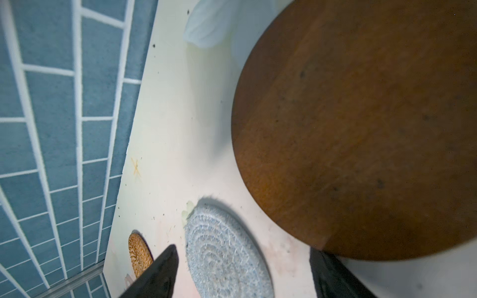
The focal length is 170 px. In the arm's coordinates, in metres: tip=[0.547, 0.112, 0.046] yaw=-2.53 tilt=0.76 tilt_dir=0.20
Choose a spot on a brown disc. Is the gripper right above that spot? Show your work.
Brown disc: pixel (355, 111)
Going straight down, the gripper lands at: (266, 228)
Gap right in the image ≈ 0.044 m
Gap up in the image ≈ 0.072 m
Image right, in the arm's axes = (cos(yaw), sin(yaw)) = (cos(-2.53), sin(-2.53)) = (-0.819, -0.574)
Image up, in the arm's axes = (-sin(yaw), cos(yaw)) = (0.574, -0.819)
Move = gap right × image right + gap up × image up = 0.044 × (-0.819, -0.574) + 0.072 × (0.574, -0.819) = (0.005, -0.084) m
New position = tip + move = (0.547, 0.112) + (0.005, -0.084) = (0.552, 0.028) m
Length of the move = √(0.005² + (-0.084)²) = 0.084 m
Lined up (within 0.02 m)? 0.084 ≥ 0.02, so no
